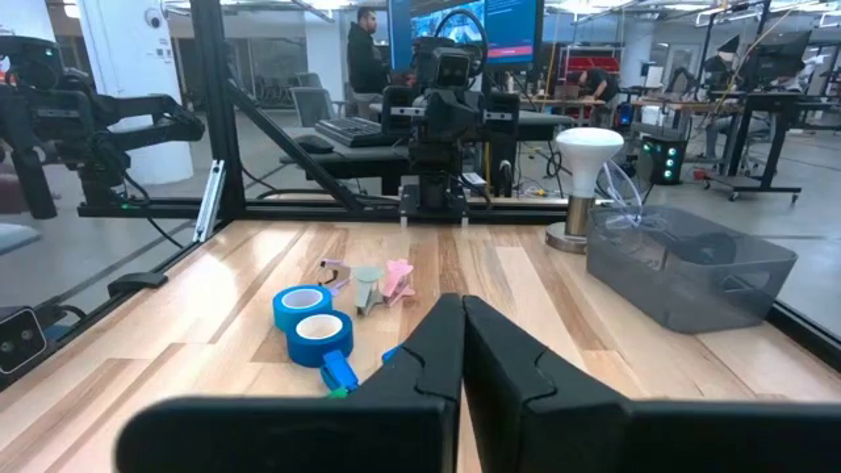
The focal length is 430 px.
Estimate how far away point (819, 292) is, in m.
2.32
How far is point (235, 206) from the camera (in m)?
0.76
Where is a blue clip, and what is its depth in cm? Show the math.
Location: (337, 372)
Edge pixels: (326, 355), (344, 387)
Size in pixels = sqrt((344 - 326)^2 + (387 - 355)^2) = 37 px
Real size ≈ 3.1 cm
Distance = focal length * real size / size in pixels = 430 * 3.1 / 37 = 36.0 cm
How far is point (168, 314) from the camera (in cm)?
46.3
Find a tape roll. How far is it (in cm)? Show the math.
Location: (302, 301)
Edge pixels: (273, 316), (327, 291)
Size in pixels = sqrt((327 - 273)^2 + (316 - 291)^2) = 60 px
Real size ≈ 6.2 cm
Distance = focal length * real size / size in pixels = 430 * 6.2 / 60 = 44.4 cm
